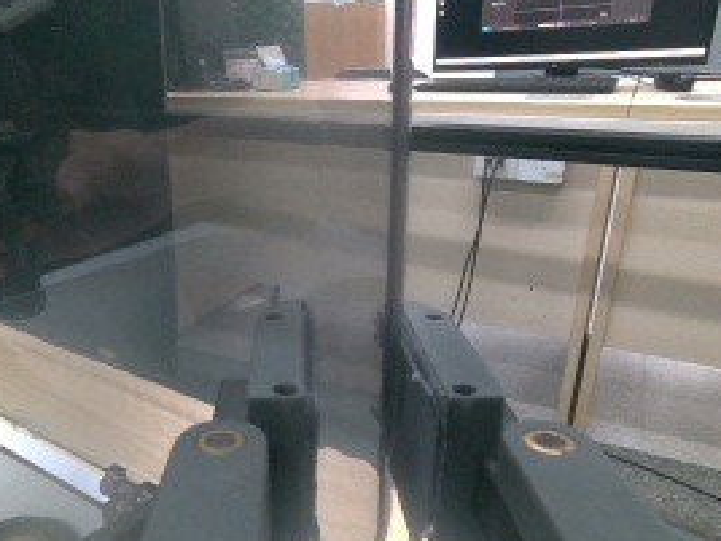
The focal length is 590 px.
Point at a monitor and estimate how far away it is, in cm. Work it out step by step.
Pixel: (552, 30)
Opposite edges: (437, 32), (711, 32)
Span in pixels = 711 − 437 = 274 px
True span ≈ 58.6 cm
Depth = focal length × true span ÷ span in pixels = 590 × 58.6 ÷ 274 = 126.2 cm
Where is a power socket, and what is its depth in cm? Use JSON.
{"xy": [542, 173], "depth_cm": 113.0}
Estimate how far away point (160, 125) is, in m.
0.116
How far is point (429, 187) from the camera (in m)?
1.262
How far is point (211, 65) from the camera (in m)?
0.096
